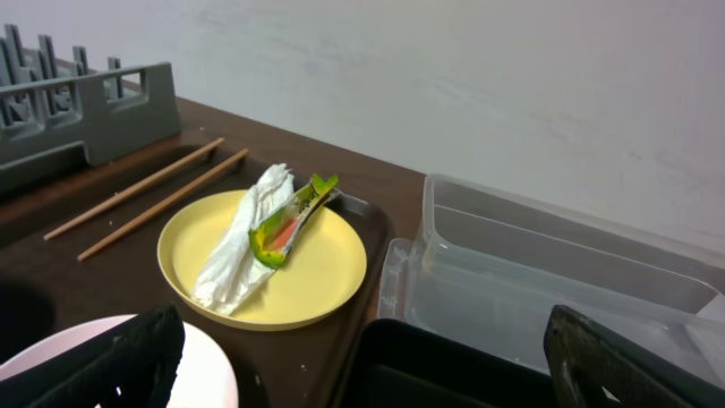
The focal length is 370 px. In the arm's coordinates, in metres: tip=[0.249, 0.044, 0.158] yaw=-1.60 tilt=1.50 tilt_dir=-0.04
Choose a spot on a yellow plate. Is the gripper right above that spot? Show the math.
Yellow plate: at (313, 285)
Spot straight below the gripper: below the picture
Error right in the picture ≈ -0.015 m
Error up in the picture ≈ 0.189 m
Picture right, in the arm's axes = (cos(yaw), sin(yaw)) = (cos(-1.60), sin(-1.60)) = (-0.029, -1.000)
Picture up, in the arm's axes = (-sin(yaw), cos(yaw)) = (1.000, -0.029)
Move = error right · picture right + error up · picture up = -0.015 · (-0.029, -1.000) + 0.189 · (1.000, -0.029) = (0.189, 0.010) m
Goal = tip + move = (0.249, 0.044) + (0.189, 0.010) = (0.438, 0.054) m
Length of the move = √(0.189² + 0.010²) = 0.189 m
Lined up (within 0.02 m)? 0.189 ≥ 0.02, so no
